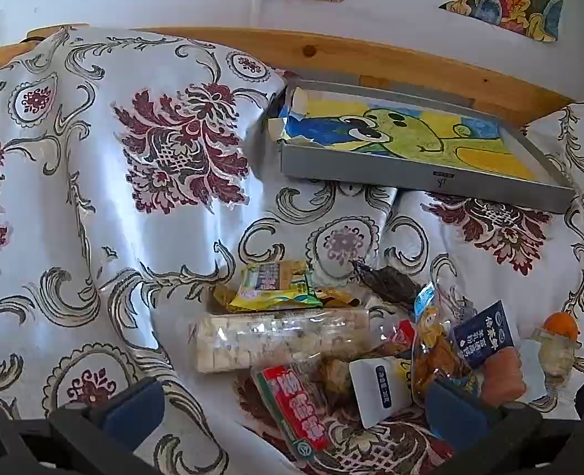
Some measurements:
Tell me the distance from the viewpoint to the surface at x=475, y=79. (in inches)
22.8

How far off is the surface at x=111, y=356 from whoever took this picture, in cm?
24.7

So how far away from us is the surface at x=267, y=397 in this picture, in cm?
23.1

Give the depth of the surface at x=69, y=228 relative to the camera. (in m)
0.303

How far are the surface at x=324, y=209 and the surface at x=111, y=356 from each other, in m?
0.253

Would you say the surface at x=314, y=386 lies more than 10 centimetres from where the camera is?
Yes.

